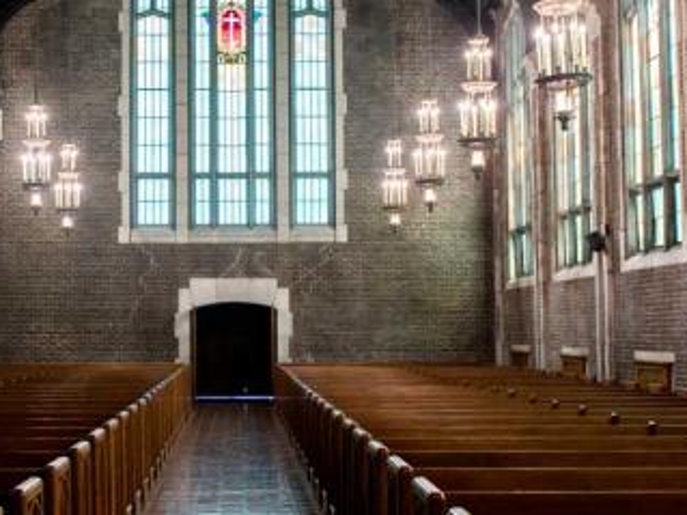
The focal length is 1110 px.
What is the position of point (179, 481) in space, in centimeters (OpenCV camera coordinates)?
(-160, 219, 1069)

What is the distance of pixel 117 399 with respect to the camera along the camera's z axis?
10.0 m

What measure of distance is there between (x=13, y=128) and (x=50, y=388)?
428 inches

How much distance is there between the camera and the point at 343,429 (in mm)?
7453

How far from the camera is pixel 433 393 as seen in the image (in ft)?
36.4

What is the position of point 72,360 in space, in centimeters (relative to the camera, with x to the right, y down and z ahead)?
(-530, 202, 2122)

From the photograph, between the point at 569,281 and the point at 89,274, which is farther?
the point at 89,274

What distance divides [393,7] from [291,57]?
2.21 metres

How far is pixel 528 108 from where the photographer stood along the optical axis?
20.0m

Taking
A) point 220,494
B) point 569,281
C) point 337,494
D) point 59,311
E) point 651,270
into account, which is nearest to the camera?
point 337,494

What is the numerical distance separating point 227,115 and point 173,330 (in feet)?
14.4

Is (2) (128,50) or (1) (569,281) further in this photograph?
(2) (128,50)

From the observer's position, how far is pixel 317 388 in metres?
12.7

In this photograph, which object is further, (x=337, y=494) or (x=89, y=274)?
(x=89, y=274)

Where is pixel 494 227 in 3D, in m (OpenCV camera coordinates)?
(2.86, -0.57, 22.01)

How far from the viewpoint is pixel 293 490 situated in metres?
10.1

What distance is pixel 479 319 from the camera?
72.6ft

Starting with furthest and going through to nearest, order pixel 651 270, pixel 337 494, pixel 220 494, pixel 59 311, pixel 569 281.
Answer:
pixel 59 311 → pixel 569 281 → pixel 651 270 → pixel 220 494 → pixel 337 494

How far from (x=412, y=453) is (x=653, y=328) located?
9012 millimetres

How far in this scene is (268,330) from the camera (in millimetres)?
22708

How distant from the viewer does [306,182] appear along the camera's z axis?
2215cm

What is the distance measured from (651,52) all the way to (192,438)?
7720 mm

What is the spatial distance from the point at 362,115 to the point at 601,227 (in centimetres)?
781
